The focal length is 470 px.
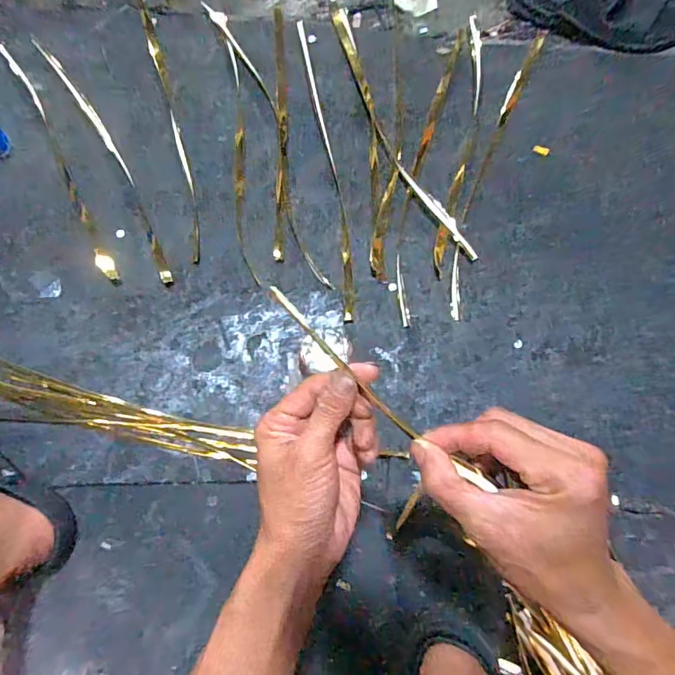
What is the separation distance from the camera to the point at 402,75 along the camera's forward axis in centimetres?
71.0

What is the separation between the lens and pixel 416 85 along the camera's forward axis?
2.306 ft

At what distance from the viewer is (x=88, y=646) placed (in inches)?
20.29

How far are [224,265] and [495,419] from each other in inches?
18.28

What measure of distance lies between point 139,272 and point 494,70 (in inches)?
23.56

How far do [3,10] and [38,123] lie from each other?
0.809 ft

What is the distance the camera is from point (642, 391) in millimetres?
607

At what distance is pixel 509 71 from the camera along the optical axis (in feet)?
2.31

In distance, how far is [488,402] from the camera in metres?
0.61

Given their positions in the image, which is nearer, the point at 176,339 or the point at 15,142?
the point at 176,339

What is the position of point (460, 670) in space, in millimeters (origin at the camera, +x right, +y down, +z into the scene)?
(113, 306, 449)

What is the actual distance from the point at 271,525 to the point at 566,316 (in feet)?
1.64

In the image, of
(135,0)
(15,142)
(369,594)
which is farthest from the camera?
(135,0)

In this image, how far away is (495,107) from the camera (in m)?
0.69

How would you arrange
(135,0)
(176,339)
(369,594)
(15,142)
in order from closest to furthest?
(369,594), (176,339), (15,142), (135,0)

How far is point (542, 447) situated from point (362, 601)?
1.232ft

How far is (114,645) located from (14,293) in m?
0.44

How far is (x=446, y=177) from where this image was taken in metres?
0.67

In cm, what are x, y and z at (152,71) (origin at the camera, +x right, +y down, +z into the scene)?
(-28.3, -40.7, 69.8)

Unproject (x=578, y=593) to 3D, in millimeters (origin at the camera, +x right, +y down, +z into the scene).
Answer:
(131, 139, 267)

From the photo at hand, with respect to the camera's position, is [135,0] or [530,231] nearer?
[530,231]

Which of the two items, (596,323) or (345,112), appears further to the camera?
(345,112)

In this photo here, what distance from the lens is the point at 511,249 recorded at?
0.66 meters
